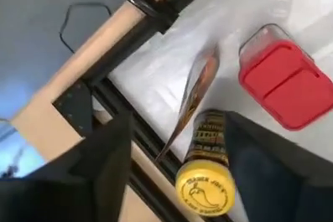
Along the gripper's pointing direction, the tin located at (288,88) lies ahead of the fingertips by 0.087m.
Relative to my fingers, the tin located at (288,88) is on my right.
Seen from the gripper's frame, the fingertips reach the jar located at (205,175) by moving 0.028m to the right, 0.089m down and 0.078m forward.
